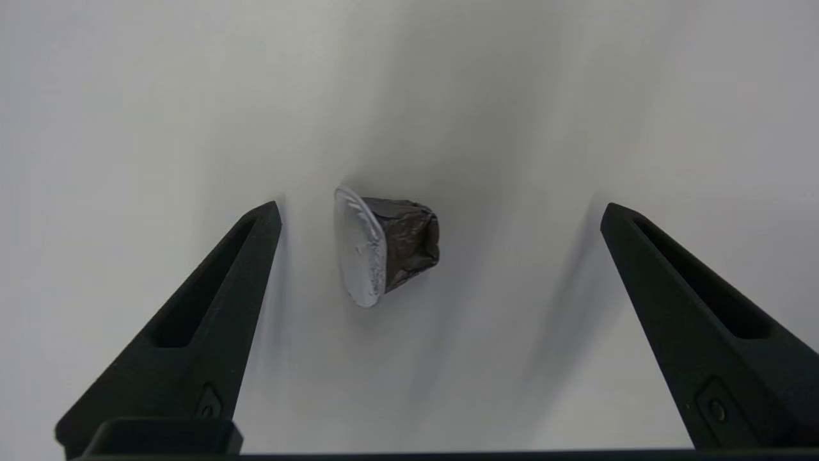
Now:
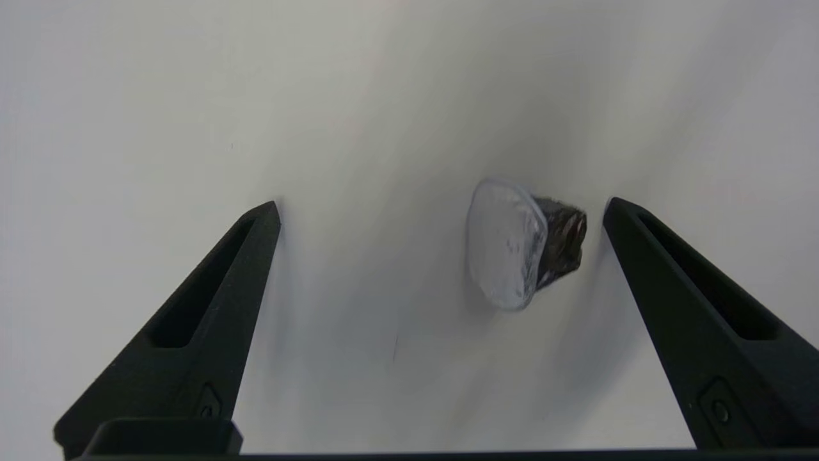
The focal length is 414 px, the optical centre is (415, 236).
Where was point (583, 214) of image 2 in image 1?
[433, 214]
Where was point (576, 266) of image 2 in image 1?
[433, 263]
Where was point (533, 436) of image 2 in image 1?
[433, 424]
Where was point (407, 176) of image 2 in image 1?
[267, 189]
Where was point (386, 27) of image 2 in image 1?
[220, 49]
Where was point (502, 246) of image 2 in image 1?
[354, 251]
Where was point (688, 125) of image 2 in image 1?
[520, 125]
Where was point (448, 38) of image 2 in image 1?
[282, 57]
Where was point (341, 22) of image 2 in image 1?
[176, 46]
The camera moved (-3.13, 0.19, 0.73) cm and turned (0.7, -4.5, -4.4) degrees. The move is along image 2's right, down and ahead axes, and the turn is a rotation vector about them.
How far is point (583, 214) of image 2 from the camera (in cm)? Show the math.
Match in image 1: (433, 214)
Lens distortion: small
With the camera's turn undone = (433, 214) rotated by (-0.7, 4.5, 4.4) degrees = (467, 222)
Shift in x = 467 - 583 = -116 px
Pixels from centre = 467 - 415 = 52 px
Depth = (focal length × move right - pixels from centre × move ahead) / shift = (414 × (-3.13) - 52 × 0.73) / (-116) = (-1295.82 - 37.96) / (-116) = -1333.78 / (-116) = 11.5 cm
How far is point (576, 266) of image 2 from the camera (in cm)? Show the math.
Match in image 1: (433, 263)
Lens distortion: small
With the camera's turn undone = (433, 263) rotated by (-0.7, 4.5, 4.4) degrees = (463, 271)
Shift in x = 463 - 576 = -113 px
Pixels from centre = 463 - 415 = 48 px
Depth = (focal length × move right - pixels from centre × move ahead) / shift = (414 × (-3.13) - 48 × 0.73) / (-113) = (-1295.82 - 35.04) / (-113) = -1330.86 / (-113) = 11.8 cm
